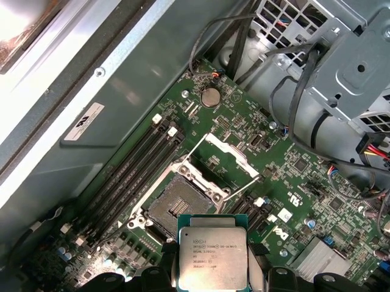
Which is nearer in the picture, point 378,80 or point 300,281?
point 300,281

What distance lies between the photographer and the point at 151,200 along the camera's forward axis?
26.0 centimetres

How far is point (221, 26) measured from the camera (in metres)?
0.255

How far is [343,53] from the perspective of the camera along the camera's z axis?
0.180 metres

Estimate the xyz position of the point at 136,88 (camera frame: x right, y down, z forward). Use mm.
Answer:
(-45, -47, 185)

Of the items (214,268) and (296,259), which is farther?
(296,259)

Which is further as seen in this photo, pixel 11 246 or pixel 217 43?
pixel 217 43

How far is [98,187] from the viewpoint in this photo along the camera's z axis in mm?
261

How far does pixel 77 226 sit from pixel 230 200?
167 mm

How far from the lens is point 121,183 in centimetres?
26.0

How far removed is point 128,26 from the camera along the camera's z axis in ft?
0.363

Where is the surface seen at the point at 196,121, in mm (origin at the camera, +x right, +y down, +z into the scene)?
(2, -30, 261)

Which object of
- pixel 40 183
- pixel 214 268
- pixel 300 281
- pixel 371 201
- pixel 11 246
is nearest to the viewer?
pixel 300 281

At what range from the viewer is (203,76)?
26.1 centimetres

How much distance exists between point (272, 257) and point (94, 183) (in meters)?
0.212

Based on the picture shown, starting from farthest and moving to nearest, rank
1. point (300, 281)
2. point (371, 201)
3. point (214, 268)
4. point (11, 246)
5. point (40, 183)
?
point (371, 201), point (11, 246), point (40, 183), point (214, 268), point (300, 281)

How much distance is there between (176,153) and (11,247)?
168 mm

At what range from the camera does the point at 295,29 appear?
22.2cm

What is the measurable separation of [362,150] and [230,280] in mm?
183

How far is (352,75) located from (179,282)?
190 mm

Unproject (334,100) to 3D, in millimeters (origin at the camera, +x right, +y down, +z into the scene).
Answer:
(106, -37, 181)

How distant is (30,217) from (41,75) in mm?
168

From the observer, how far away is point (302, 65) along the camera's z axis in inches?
10.30
